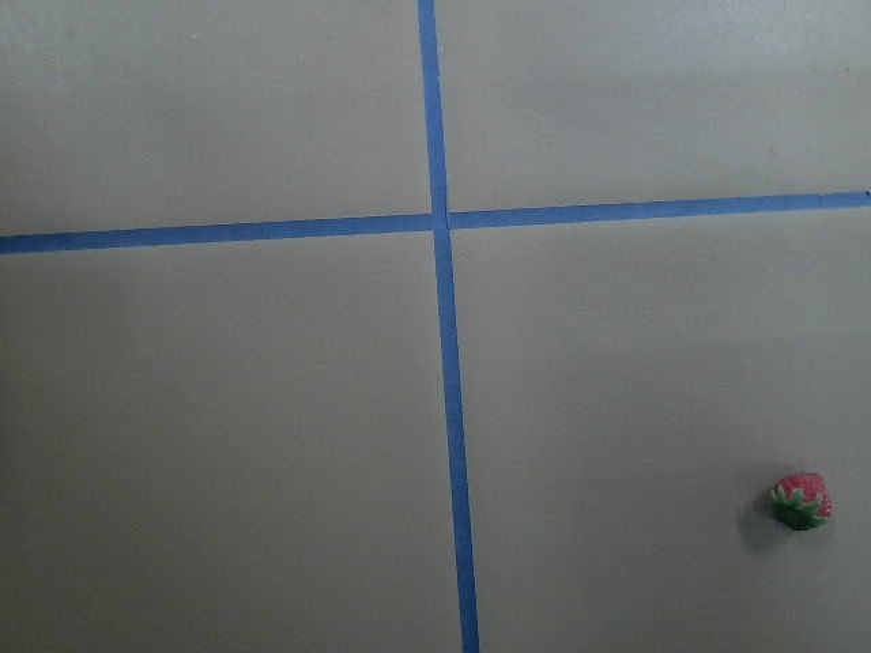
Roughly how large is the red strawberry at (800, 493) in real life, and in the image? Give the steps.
Real size ≈ 3.1 cm
Opposite edges: (799, 473), (804, 530)
Size in pixels = √((804 − 799)² + (530 − 473)²) = 57 px
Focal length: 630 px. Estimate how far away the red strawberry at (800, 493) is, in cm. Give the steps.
Distance from the camera = focal length × real size / size in pixels = 630 × 3.1 / 57 = 34.3 cm
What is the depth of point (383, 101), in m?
0.37
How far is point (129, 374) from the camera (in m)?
0.35
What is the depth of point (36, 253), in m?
0.35
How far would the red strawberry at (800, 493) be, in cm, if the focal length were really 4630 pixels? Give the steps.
Distance from the camera = focal length × real size / size in pixels = 4630 × 3.1 / 57 = 251.8 cm
